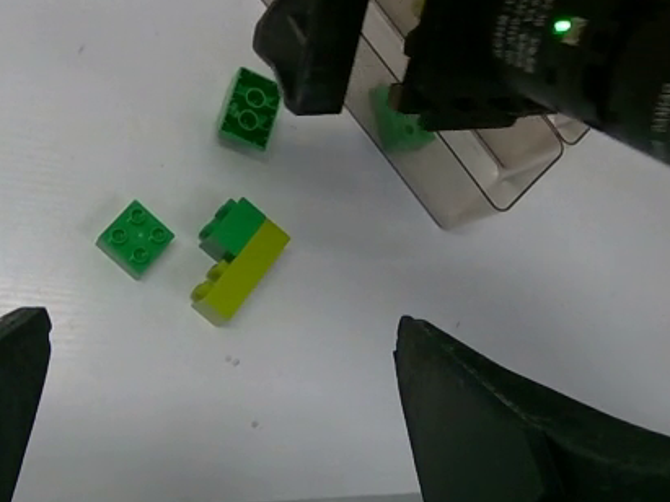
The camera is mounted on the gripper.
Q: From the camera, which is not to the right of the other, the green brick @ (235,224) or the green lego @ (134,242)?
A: the green lego
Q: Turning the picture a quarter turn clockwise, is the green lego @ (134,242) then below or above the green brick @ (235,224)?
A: above
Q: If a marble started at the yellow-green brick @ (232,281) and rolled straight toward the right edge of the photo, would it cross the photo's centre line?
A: yes
